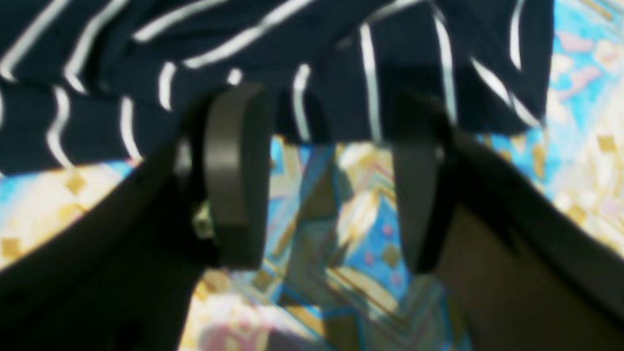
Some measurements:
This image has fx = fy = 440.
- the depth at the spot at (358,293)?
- 172 millimeters.
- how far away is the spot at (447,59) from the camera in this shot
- 164 millimeters.
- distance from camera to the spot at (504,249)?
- 73 millimeters.
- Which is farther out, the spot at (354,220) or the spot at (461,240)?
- The spot at (354,220).
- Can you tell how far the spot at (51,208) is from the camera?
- 172 millimeters.
